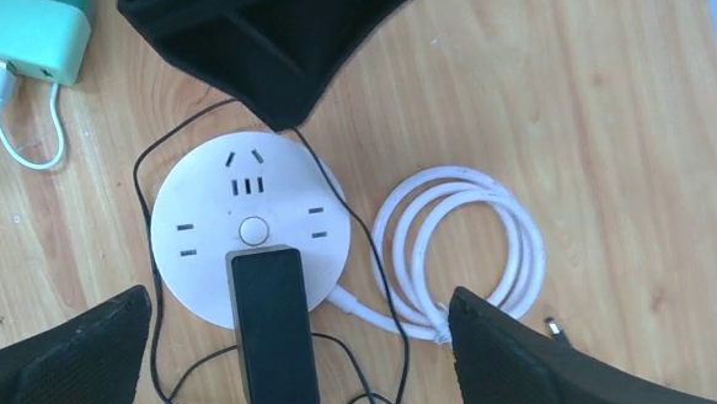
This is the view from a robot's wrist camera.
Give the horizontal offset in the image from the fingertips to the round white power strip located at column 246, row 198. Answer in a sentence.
The lateral offset of the round white power strip located at column 246, row 198 from the gripper fingertips is 3.1cm left.
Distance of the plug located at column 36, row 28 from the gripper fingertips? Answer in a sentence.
From the fingertips, the distance to the plug located at column 36, row 28 comes to 19.7cm.
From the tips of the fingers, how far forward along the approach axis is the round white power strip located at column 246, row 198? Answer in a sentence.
The axial distance from the jaws to the round white power strip located at column 246, row 198 is 10.3cm.
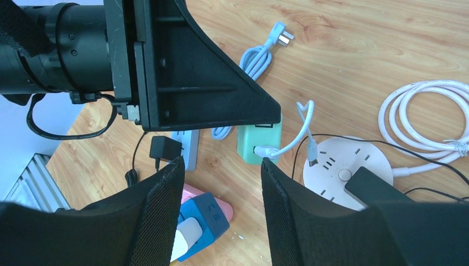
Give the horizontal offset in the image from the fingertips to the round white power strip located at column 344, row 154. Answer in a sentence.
The lateral offset of the round white power strip located at column 344, row 154 from the gripper fingertips is 14.6cm right.
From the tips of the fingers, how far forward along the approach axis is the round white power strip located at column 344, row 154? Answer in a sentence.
The axial distance from the jaws to the round white power strip located at column 344, row 154 is 8.9cm.
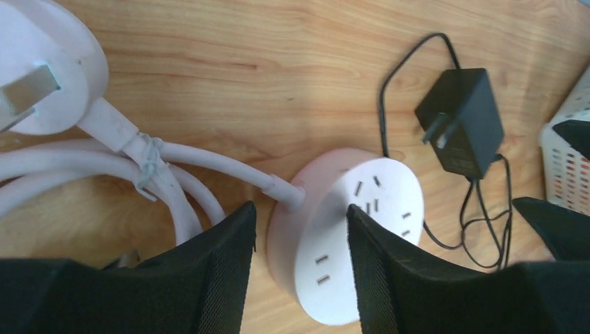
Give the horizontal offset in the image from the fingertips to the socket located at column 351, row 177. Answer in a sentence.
The lateral offset of the socket located at column 351, row 177 from the gripper fingertips is 2.6cm right.
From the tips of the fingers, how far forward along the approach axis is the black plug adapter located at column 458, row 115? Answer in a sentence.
The axial distance from the jaws to the black plug adapter located at column 458, row 115 is 6.7cm.
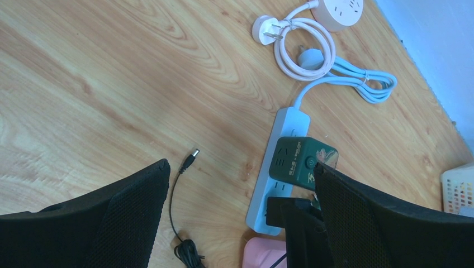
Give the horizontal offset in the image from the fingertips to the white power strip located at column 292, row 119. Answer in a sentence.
The lateral offset of the white power strip located at column 292, row 119 from the gripper fingertips is 6.8cm right.
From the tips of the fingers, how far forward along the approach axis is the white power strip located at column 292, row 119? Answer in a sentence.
The axial distance from the jaws to the white power strip located at column 292, row 119 is 15.2cm.
